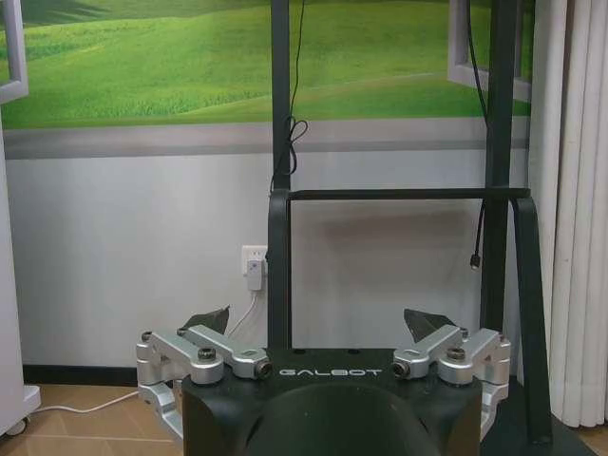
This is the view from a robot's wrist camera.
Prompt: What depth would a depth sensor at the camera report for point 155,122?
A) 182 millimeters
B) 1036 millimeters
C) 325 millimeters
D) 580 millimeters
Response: B

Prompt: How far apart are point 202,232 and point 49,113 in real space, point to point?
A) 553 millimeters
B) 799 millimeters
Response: A

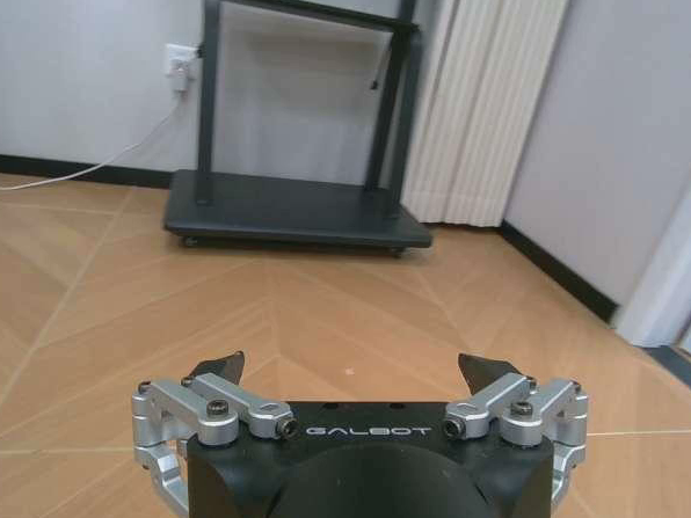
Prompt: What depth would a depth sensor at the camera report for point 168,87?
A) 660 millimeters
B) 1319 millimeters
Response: B

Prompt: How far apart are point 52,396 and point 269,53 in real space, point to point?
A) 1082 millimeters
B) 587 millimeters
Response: A

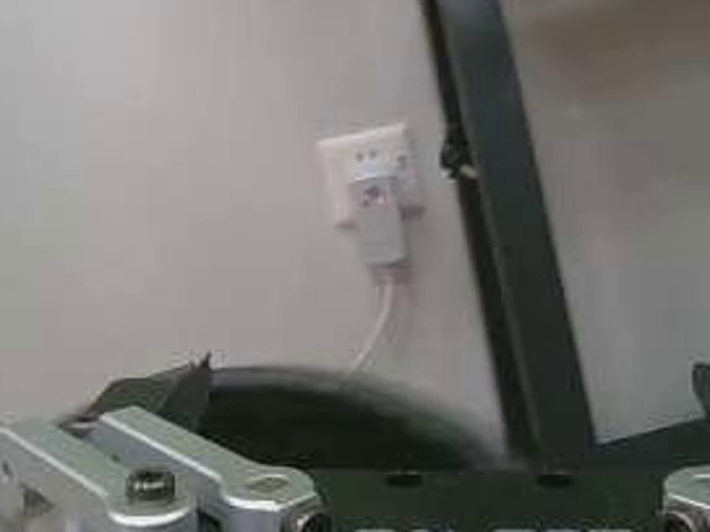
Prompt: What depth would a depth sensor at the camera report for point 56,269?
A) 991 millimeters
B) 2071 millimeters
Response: A

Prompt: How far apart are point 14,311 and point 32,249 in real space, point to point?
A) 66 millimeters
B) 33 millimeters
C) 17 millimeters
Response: A

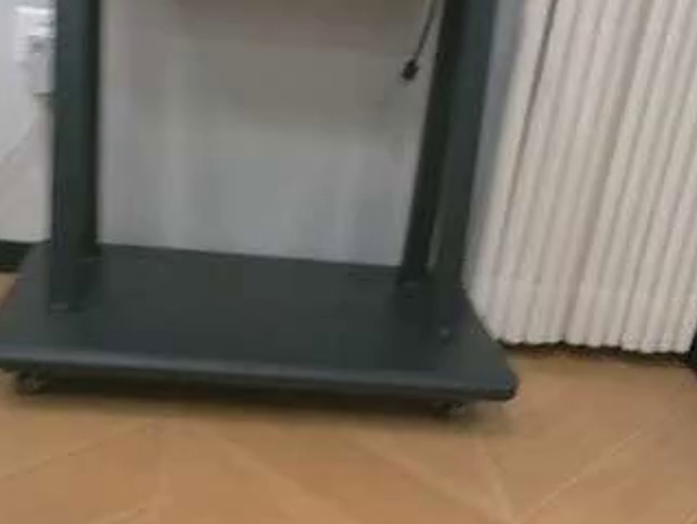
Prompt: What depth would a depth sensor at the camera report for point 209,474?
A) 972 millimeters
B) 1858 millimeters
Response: A

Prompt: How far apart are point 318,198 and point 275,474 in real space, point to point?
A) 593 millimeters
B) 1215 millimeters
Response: A

